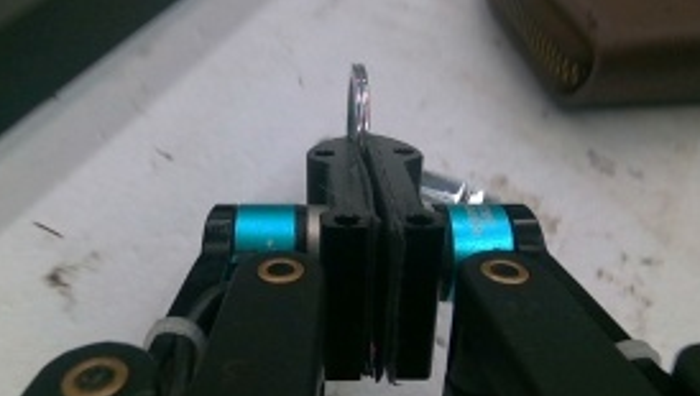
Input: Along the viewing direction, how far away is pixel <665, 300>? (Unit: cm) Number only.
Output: 14.2
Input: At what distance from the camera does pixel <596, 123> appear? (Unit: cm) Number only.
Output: 17.1
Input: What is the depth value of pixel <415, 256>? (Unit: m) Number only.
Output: 0.081
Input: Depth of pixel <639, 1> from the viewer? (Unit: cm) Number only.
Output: 15.8
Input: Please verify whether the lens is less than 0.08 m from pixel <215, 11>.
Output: no
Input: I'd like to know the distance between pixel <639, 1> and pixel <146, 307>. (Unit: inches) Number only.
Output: 6.1
